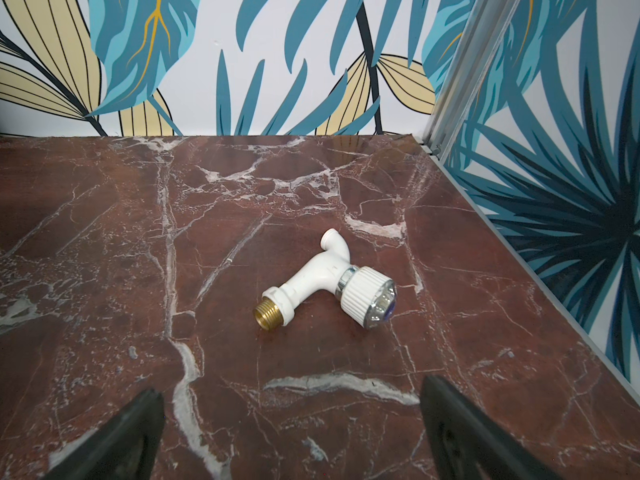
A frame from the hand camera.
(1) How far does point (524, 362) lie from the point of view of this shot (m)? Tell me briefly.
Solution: Point (524, 362) is at a depth of 0.219 meters.
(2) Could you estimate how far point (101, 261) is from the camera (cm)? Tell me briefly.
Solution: The distance between the lens and point (101, 261) is 21.8 centimeters.
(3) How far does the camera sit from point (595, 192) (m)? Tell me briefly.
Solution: In camera coordinates, point (595, 192) has a depth of 0.291 meters.
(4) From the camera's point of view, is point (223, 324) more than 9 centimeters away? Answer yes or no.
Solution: yes
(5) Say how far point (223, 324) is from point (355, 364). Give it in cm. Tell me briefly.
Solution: The vector from point (223, 324) to point (355, 364) has a length of 10.1 centimeters.
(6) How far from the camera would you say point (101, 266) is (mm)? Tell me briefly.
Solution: Seen from the camera, point (101, 266) lies at a depth of 214 millimeters.
